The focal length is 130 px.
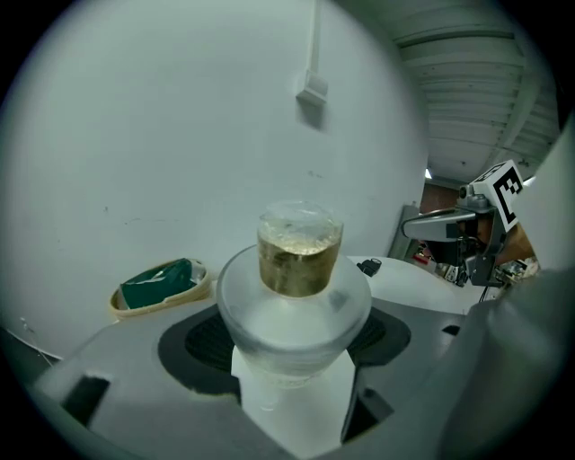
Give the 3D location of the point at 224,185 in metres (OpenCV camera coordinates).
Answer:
(-0.154, -0.106, 0.301)

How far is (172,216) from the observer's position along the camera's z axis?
0.846 feet

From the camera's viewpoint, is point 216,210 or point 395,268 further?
point 395,268

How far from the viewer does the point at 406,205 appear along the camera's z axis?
950 mm

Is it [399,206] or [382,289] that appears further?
[399,206]

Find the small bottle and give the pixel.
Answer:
[299, 252]

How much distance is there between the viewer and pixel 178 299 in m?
0.183

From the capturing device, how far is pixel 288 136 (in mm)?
336

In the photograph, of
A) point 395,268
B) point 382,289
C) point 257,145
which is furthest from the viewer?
point 395,268

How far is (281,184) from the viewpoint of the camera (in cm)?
37.7

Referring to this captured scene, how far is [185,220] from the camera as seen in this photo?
0.912 ft

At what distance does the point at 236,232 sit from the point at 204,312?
29.7 cm

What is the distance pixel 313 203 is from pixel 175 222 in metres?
0.407

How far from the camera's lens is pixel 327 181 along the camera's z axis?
0.459 metres

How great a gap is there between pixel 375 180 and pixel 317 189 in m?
0.411

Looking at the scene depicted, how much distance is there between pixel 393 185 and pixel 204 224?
1.054 m

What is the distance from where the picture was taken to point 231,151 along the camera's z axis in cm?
28.1

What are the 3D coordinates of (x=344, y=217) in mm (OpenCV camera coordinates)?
(250, -51, 574)
